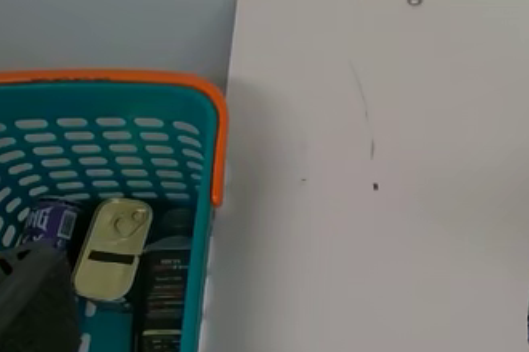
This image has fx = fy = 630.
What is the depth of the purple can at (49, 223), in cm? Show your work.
Real size ≈ 4.4 cm
Endpoints: (28, 218), (74, 229)
Size in the image = √((74 − 28)² + (229 − 218)²) = 47 px
Distance from the camera = focal length × real size / size in the image = 630 × 4.4 / 47 = 59.0 cm
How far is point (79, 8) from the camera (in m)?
0.637
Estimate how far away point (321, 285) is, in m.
0.469
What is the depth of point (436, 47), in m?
0.576
